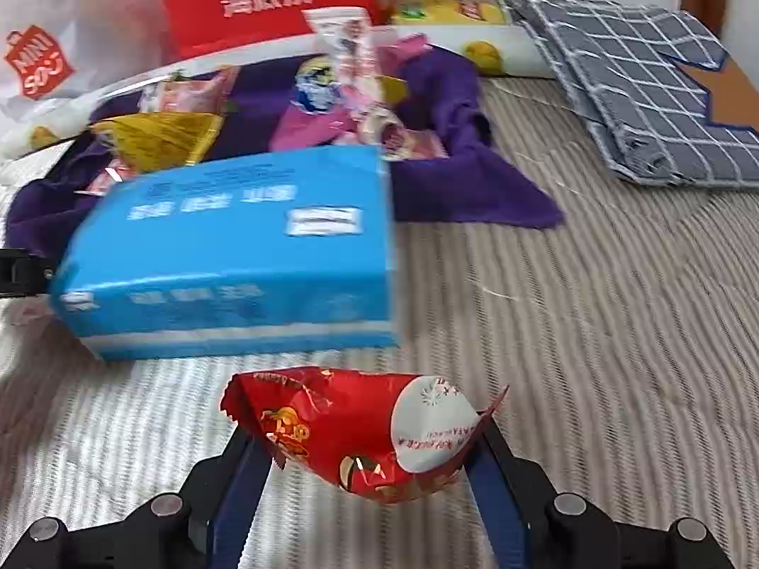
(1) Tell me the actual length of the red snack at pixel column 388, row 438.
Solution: 5.2 centimeters
